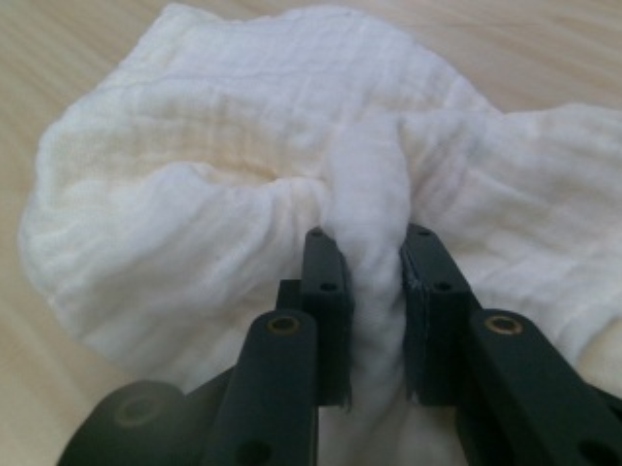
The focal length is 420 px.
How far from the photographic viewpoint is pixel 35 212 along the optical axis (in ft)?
0.42

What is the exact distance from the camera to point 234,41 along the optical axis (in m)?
0.16

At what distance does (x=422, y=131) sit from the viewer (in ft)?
0.37

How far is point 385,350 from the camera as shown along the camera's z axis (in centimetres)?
8.6

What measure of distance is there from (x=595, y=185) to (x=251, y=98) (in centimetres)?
9.5

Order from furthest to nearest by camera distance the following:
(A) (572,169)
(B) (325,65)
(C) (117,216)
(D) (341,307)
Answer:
(B) (325,65) → (C) (117,216) → (A) (572,169) → (D) (341,307)

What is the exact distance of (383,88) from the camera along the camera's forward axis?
0.421 feet

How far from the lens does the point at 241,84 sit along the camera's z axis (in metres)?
0.13

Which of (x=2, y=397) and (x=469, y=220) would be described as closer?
(x=469, y=220)

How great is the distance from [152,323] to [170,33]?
12.1 cm

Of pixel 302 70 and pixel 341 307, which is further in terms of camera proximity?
pixel 302 70

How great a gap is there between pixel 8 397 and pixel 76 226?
5.6 centimetres

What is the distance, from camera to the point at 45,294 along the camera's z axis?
11.1 centimetres

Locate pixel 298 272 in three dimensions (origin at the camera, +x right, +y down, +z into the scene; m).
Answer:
(-0.003, 0.010, 0.106)

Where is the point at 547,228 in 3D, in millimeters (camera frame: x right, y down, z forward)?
(55, -1, 96)

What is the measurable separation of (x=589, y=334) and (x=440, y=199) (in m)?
0.04

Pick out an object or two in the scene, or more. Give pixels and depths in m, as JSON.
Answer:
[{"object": "cloth", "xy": [210, 195], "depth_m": 0.113}]

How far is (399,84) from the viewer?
128mm
